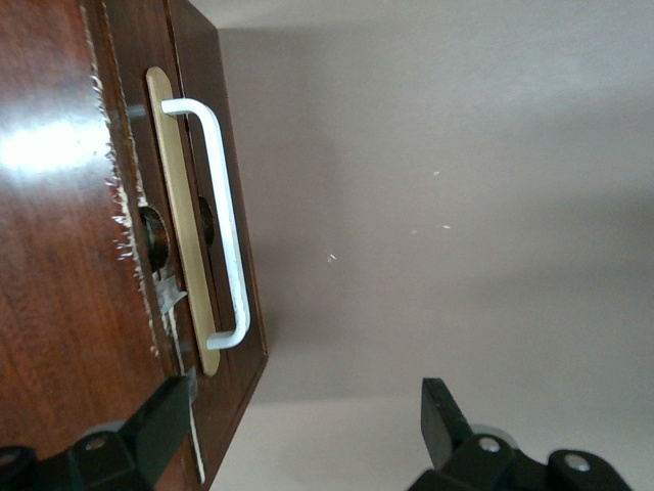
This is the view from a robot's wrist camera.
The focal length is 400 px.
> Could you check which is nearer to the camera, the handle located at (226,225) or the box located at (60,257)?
The closer one is the box.
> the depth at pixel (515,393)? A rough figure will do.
Roughly 426 mm.
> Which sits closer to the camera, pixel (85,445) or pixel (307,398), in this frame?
Pixel (85,445), by the look of it.
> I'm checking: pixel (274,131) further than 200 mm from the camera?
Yes
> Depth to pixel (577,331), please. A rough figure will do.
406 mm or so.
